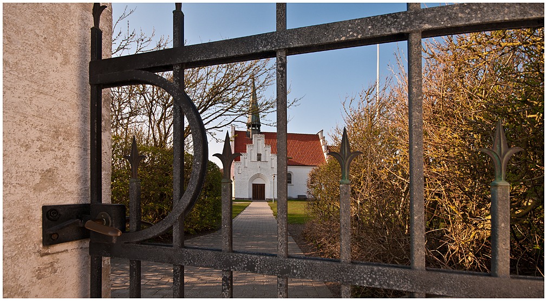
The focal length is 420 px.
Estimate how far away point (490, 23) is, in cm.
60.3
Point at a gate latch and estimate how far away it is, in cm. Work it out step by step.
Location: (82, 222)
Opposite edges: (41, 225), (124, 218)
Span in the image = √((124 − 41)² + (225 − 218)²) = 83 px
Real span ≈ 15.0 cm
Distance from the camera = focal length × real span ÷ span in the image = 420 × 15.0 ÷ 83 = 75.9 cm
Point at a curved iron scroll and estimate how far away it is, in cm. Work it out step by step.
Location: (196, 140)
Opposite edges: (156, 75), (174, 223)
Span in the image = √((174 − 156)² + (223 − 75)²) = 149 px
Real span ≈ 25.2 cm
Distance from the camera = focal length × real span ÷ span in the image = 420 × 25.2 ÷ 149 = 71.0 cm
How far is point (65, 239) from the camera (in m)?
0.751
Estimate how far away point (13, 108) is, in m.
0.683
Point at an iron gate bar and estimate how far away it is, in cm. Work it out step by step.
Location: (177, 152)
Opposite edges: (177, 3), (177, 296)
Span in the image = 296 − 3 = 293 px
Real span ≈ 50.6 cm
Distance from the camera = focal length × real span ÷ span in the image = 420 × 50.6 ÷ 293 = 72.5 cm
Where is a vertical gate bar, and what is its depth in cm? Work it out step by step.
Location: (96, 143)
Opposite edges: (96, 3), (96, 296)
Span in the image = 296 − 3 = 293 px
Real span ≈ 55.0 cm
Distance from the camera = focal length × real span ÷ span in the image = 420 × 55.0 ÷ 293 = 78.8 cm
